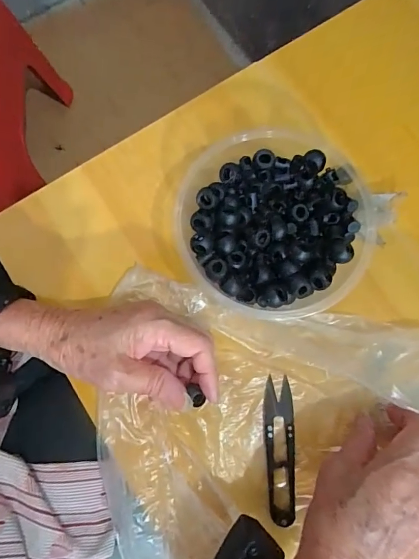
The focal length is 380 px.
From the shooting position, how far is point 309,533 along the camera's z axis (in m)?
0.222

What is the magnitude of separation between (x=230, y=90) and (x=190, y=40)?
78.0 cm

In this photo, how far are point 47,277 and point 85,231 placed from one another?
0.166ft

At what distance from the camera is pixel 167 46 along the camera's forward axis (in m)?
1.025

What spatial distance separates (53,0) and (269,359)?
111.4 centimetres

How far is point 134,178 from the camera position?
1.140 ft

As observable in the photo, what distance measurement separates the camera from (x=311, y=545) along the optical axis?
21.7 centimetres

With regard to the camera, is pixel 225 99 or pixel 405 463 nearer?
pixel 405 463

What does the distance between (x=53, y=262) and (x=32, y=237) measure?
0.102 feet

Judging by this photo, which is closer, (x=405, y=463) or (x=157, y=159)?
(x=405, y=463)

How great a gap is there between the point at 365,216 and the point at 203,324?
0.153 m

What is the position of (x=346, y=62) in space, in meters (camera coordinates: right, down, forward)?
(0.153, -0.243, 0.430)

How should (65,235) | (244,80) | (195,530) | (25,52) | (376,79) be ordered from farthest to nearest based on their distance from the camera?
(25,52)
(376,79)
(244,80)
(65,235)
(195,530)

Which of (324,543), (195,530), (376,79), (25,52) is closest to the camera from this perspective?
(324,543)

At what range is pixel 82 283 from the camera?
12.88 inches

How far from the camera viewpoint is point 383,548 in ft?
0.694

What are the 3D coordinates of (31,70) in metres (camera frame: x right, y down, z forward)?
(-0.355, -0.418, 0.768)

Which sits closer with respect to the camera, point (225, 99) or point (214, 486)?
point (214, 486)

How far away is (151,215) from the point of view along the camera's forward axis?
341mm

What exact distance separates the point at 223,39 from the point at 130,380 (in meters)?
0.977

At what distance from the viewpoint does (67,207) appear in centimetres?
34.2

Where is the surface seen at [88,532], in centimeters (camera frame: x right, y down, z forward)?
(-9.9, 20.7, 31.5)

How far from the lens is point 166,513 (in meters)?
0.277
